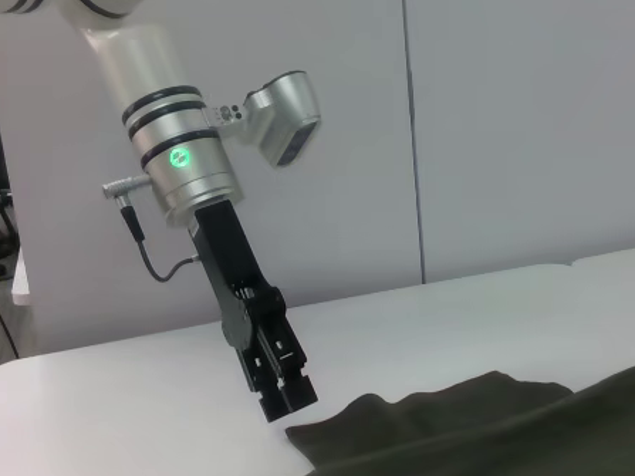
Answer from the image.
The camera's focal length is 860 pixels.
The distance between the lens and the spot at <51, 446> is 26 inches.
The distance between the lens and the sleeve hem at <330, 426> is 25 inches.
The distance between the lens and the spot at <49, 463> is 25 inches.
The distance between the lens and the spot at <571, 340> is 29 inches.
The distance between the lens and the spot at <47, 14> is 32 inches.
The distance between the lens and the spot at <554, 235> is 39 inches.
